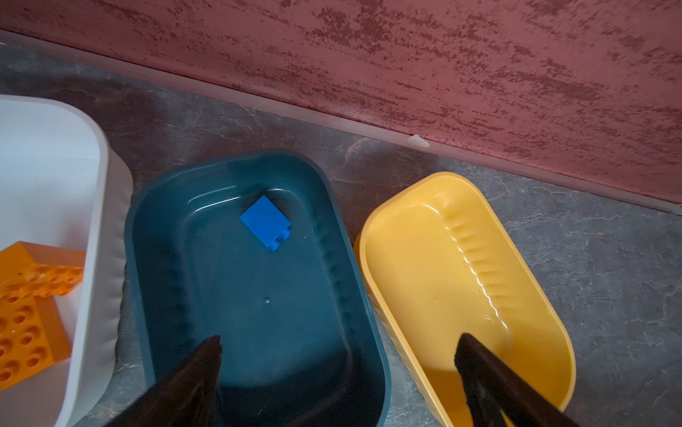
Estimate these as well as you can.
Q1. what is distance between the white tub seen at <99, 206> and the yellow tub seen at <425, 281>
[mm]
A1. about 312 millimeters

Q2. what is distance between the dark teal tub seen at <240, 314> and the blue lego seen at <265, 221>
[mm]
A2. about 89 millimeters

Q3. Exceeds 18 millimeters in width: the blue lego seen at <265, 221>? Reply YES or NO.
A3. YES

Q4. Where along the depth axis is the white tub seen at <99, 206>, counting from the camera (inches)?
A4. about 6.8 inches

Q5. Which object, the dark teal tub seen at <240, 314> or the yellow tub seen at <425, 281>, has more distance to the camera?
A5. the yellow tub

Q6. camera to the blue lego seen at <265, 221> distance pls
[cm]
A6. about 23.3 centimeters

